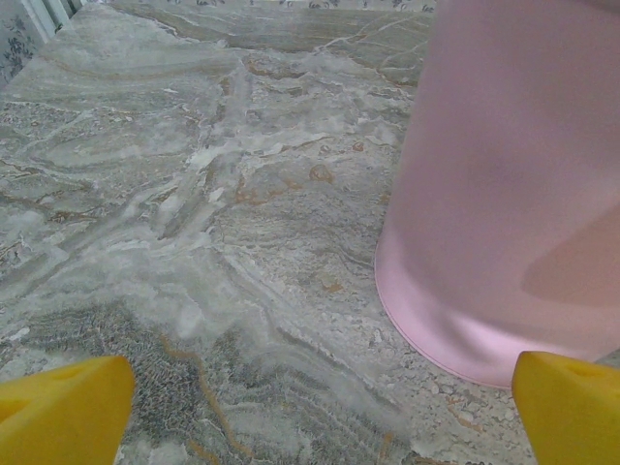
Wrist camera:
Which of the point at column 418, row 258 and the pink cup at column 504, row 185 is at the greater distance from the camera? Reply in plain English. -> Looks like the point at column 418, row 258.
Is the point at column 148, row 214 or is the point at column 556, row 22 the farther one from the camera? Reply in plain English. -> The point at column 148, row 214 is further.
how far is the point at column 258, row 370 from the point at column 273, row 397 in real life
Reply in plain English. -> Roughly 1.3 centimeters.
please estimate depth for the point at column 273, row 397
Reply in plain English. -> It's 14.9 centimeters away.
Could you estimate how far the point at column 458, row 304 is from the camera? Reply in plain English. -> Roughly 12.4 centimeters.
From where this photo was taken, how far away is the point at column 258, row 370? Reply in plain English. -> That's 15.6 centimeters.
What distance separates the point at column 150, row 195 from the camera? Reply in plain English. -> The depth is 21.3 centimeters.
